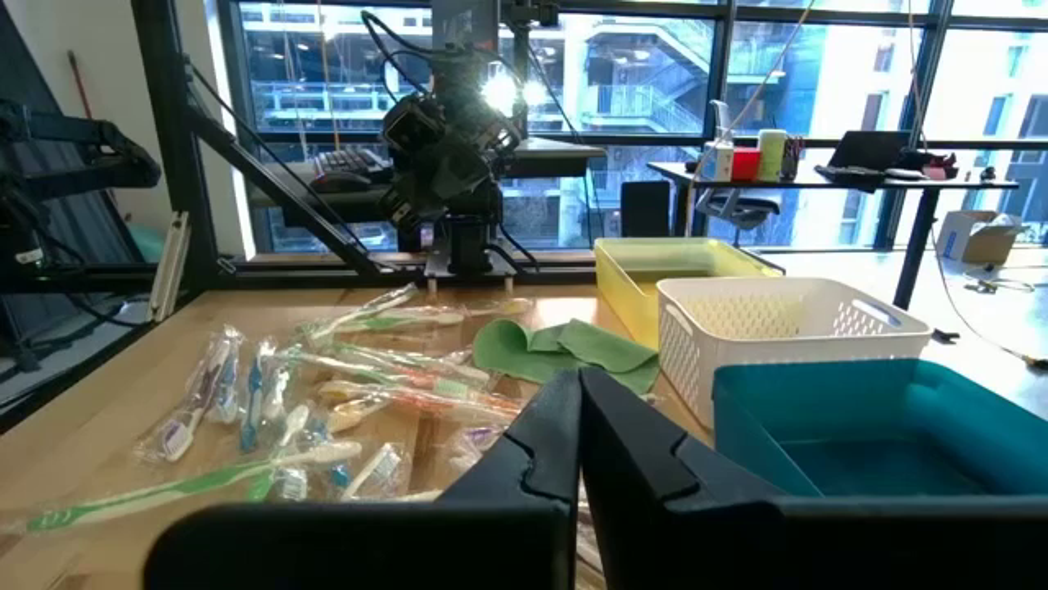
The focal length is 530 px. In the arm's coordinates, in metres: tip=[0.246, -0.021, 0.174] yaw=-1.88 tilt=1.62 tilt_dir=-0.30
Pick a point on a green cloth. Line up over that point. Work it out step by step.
Green cloth: pixel (521, 353)
Spot straight below the gripper: below the picture
Gap right in the picture ≈ -0.026 m
Gap up in the picture ≈ 0.400 m
Picture right, in the arm's axes = (cos(yaw), sin(yaw)) = (cos(-1.88), sin(-1.88)) = (-0.304, -0.953)
Picture up, in the arm's axes = (-sin(yaw), cos(yaw)) = (0.953, -0.304)
Move = gap right × picture right + gap up × picture up = -0.026 × (-0.304, -0.953) + 0.400 × (0.953, -0.304) = (0.389, -0.097) m
New position = tip + move = (0.246, -0.021) + (0.389, -0.097) = (0.635, -0.118) m
Length of the move = √(0.389² + (-0.097)²) = 0.401 m
Lined up to begin with (within 0.02 m)? 0.401 ≥ 0.02, so no
